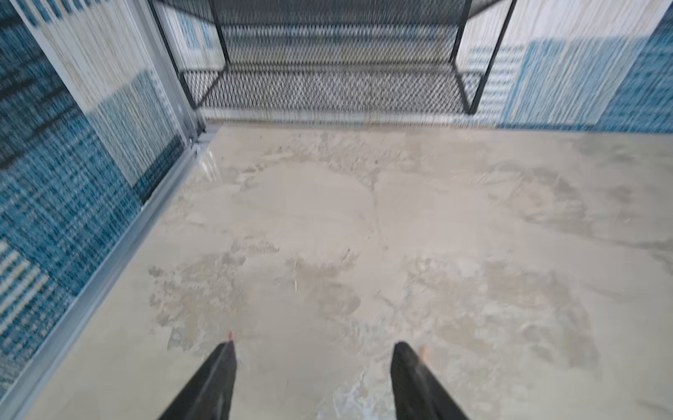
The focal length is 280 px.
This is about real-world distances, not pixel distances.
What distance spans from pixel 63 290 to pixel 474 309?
425 millimetres

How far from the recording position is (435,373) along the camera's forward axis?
22.4cm

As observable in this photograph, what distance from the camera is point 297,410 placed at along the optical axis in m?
0.208

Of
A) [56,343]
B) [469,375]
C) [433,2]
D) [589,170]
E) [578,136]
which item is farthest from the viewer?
[578,136]

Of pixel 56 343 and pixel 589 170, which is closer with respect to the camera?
pixel 56 343

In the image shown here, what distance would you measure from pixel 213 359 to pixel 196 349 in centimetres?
18.5

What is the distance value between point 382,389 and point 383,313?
5.5 cm

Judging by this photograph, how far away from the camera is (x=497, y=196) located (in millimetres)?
343

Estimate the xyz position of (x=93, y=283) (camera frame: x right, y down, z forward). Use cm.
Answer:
(-29.1, 8.2, 31.5)

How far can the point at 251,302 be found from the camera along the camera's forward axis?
0.852 ft

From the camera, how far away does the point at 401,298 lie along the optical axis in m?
0.263

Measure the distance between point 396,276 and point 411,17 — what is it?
0.983 ft

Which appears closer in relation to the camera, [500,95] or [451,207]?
[451,207]

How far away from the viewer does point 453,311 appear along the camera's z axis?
0.255 metres

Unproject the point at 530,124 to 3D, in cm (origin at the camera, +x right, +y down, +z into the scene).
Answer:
(29.3, -12.3, 45.2)

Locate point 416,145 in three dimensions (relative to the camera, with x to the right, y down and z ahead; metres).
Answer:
(0.112, -0.087, 0.410)

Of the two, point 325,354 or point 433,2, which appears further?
point 433,2

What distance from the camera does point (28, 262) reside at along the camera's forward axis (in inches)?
10.04

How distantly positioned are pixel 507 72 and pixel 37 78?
55.8 cm

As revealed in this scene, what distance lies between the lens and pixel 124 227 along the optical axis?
37.1cm

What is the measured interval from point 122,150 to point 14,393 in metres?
0.261

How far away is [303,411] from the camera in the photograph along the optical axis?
0.207 meters

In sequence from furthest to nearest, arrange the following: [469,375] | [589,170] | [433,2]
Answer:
[589,170]
[433,2]
[469,375]
